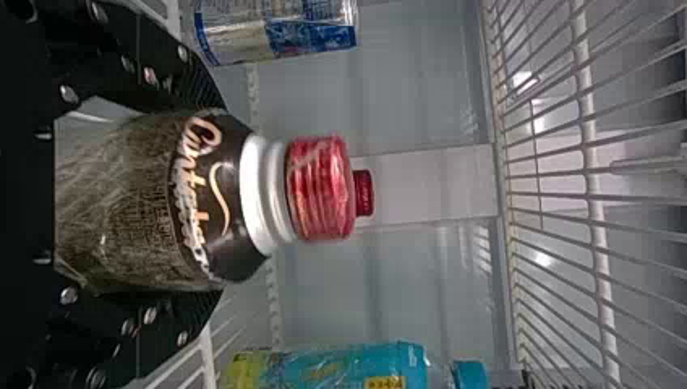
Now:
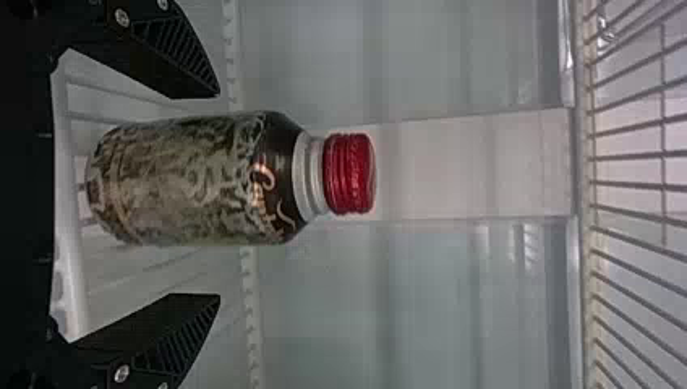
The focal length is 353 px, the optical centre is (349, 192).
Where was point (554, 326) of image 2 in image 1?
[494, 295]
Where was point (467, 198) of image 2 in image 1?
[428, 207]
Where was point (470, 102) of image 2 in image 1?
[427, 140]
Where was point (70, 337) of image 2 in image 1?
hidden
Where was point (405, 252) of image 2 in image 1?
[387, 248]
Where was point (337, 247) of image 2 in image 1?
[336, 248]
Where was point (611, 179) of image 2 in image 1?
[520, 190]
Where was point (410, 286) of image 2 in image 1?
[391, 273]
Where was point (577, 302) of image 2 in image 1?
[506, 274]
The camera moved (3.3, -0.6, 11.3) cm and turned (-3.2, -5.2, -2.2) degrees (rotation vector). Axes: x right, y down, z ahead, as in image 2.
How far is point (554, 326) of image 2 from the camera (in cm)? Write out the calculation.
Same point in image 1: (494, 295)
Lens distortion: small
Without the rotation = (494, 295) rotated by (3.2, 5.2, 2.2) degrees = (527, 284)
Disparity in y = 284 − 326 = -42 px
Pixels from centre = 284 − 192 = 92 px
Depth = (focal length × move down − pixels from centre × move ahead) / disparity = (353 × (-0.6) − 92 × 11.3) / (-42) = (-211.8 − 1039.6) / (-42) = -1251.4 / (-42) = 29.8 cm
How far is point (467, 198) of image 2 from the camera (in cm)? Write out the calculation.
Same point in image 1: (428, 207)
Lens distortion: small
Without the rotation = (428, 207) rotated by (3.2, 5.2, 2.2) degrees = (462, 191)
Disparity in y = 191 − 198 = -7 px, too small to triangulate
Estimated depth ≈ 28.5 cm
